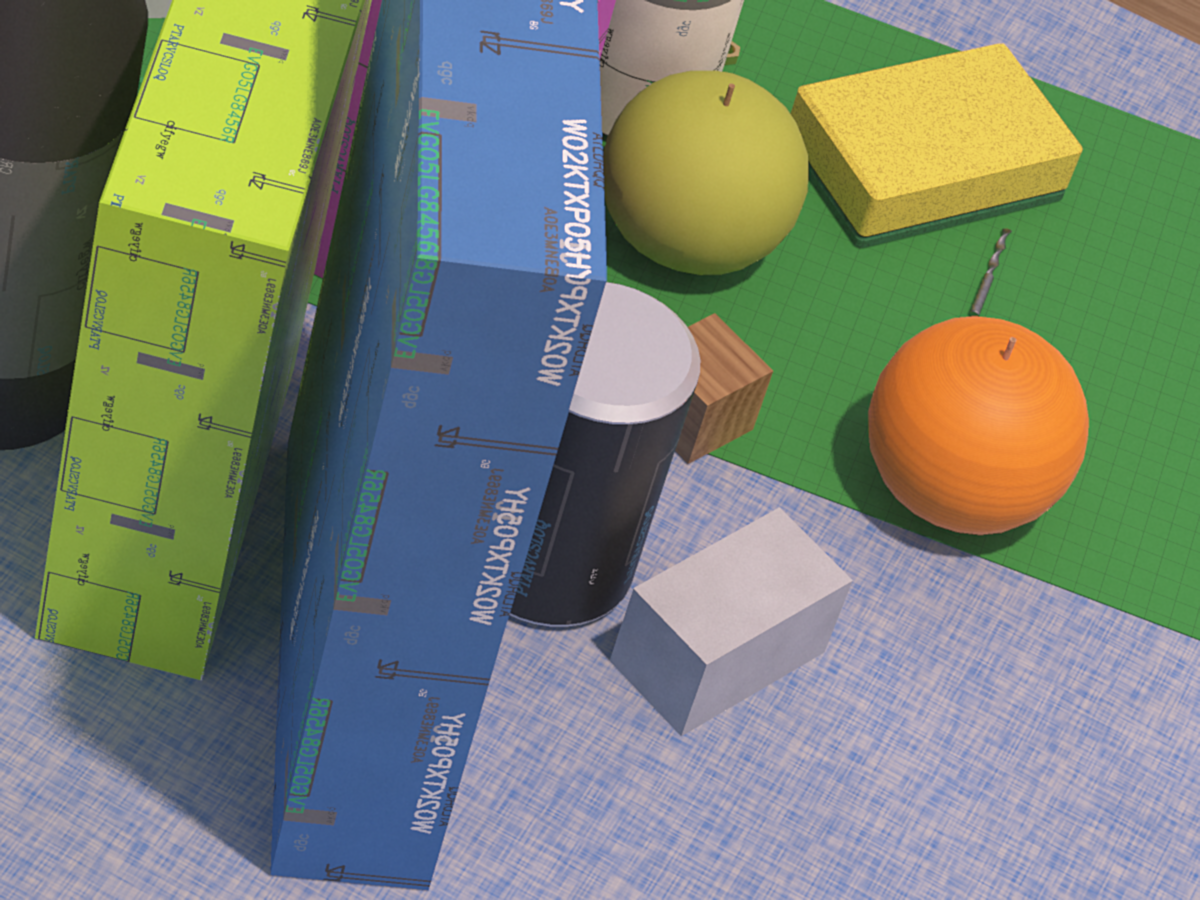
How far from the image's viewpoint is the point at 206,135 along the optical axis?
124.2cm

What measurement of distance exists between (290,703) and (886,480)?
270 millimetres

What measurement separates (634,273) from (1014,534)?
186 millimetres

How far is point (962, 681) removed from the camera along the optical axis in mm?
1451

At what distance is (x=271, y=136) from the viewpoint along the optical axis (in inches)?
49.11

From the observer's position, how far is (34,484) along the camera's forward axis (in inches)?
56.06

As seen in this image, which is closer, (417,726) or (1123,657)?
(417,726)

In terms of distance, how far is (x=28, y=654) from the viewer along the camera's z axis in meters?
1.373

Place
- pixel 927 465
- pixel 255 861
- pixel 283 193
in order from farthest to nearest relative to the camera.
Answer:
1. pixel 927 465
2. pixel 255 861
3. pixel 283 193

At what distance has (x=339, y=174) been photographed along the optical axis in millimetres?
1477

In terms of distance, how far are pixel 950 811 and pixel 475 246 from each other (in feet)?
1.272

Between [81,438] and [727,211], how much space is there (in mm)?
320

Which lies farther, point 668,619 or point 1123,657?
point 1123,657

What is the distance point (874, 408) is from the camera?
1.475 metres

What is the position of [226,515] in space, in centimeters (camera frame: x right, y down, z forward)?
(-12.6, 2.2, 131.3)

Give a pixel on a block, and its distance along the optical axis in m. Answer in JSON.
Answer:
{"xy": [729, 620], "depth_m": 1.391}

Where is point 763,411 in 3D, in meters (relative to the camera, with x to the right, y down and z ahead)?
(0.064, -0.015, 1.519)

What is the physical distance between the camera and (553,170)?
1.138 meters
